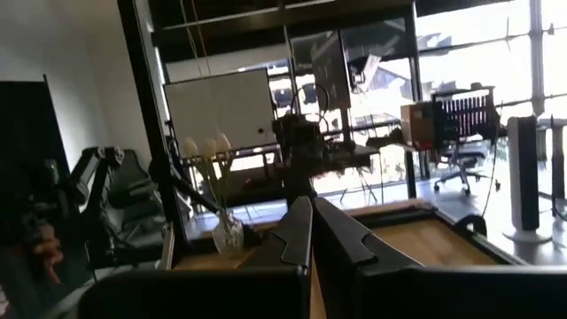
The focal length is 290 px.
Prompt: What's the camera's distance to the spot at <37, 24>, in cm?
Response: around 257.9 cm

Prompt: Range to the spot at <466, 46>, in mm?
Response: around 3652 mm

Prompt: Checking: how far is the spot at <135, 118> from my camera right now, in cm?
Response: around 342.1 cm

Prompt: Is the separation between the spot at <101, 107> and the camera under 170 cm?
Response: no

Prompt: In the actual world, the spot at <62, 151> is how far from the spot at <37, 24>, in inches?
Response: around 48.0 in

